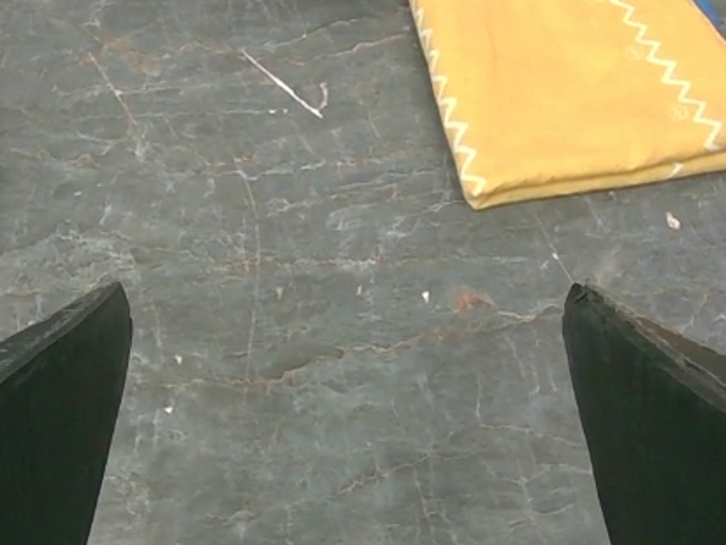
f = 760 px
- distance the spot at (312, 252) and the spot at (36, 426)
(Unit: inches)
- It's about 11.3 inches.
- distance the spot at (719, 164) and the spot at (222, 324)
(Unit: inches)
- It's about 11.0 inches.
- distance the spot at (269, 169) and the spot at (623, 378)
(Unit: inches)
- It's about 12.2 inches.
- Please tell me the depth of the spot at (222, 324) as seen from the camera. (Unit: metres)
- It's roughly 0.369 metres from the lens.
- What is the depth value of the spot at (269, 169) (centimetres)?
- Its depth is about 40.8 centimetres.
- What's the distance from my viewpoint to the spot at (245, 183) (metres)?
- That's 0.404 metres.
